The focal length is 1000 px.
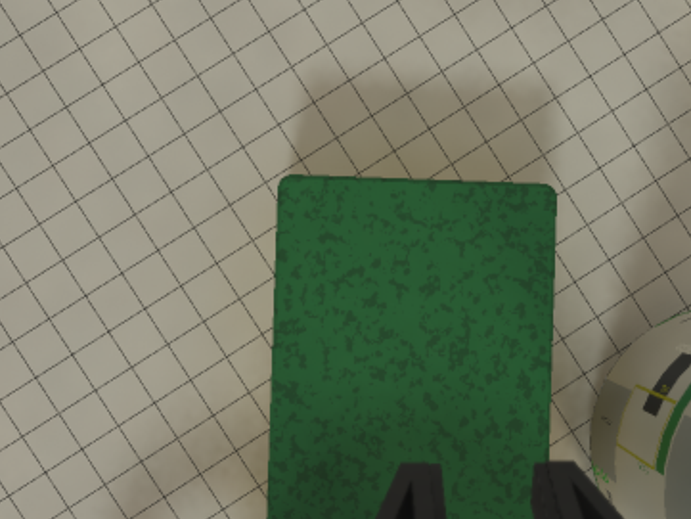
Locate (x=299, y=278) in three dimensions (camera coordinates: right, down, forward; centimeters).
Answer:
(-1.1, 0.5, 23.9)

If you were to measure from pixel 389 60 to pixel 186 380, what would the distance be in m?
0.103

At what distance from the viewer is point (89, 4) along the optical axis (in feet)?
0.892

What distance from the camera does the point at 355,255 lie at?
0.239 metres

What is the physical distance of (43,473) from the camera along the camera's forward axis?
27.2 cm

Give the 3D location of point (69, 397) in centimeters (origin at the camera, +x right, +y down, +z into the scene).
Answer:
(-7.4, 3.7, 27.2)

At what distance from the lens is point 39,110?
10.70 inches

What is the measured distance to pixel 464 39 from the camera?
0.273 m

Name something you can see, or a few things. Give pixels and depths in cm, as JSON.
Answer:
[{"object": "sponge", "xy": [408, 376], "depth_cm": 23.9}]

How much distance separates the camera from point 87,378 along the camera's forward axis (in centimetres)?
27.2

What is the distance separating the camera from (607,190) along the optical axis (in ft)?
0.897

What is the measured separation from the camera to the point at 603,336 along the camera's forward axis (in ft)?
0.898
